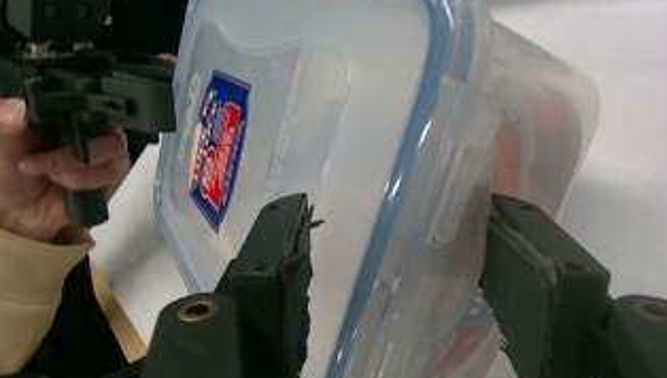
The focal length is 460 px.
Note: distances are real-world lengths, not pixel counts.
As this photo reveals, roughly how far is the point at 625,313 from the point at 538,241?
0.058 feet

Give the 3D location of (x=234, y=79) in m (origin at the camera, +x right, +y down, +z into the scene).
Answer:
(-0.039, -0.043, 0.187)

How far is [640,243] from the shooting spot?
130 mm

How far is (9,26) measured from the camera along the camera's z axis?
0.272 m

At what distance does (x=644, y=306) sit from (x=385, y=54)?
66mm

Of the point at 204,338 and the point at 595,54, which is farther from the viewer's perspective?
the point at 595,54

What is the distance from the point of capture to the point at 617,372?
62mm

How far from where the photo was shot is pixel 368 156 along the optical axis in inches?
3.88

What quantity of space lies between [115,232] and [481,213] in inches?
16.93

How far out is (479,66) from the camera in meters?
0.081

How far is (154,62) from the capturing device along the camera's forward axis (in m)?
0.294

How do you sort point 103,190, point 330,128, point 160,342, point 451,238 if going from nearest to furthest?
point 160,342, point 451,238, point 330,128, point 103,190

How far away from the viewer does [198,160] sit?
0.697 feet

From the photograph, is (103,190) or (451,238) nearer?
(451,238)

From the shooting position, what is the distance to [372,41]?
102mm

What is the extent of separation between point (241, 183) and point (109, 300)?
29.9 centimetres

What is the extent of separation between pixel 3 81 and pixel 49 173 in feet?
0.174

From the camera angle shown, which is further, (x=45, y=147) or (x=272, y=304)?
(x=45, y=147)

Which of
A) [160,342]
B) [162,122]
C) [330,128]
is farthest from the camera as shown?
[162,122]

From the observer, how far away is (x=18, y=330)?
339 millimetres

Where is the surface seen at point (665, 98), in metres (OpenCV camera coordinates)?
(0.109, -0.030, 0.146)

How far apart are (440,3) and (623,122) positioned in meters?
0.104

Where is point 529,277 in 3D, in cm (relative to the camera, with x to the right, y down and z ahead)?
(3.3, 1.5, 7.6)
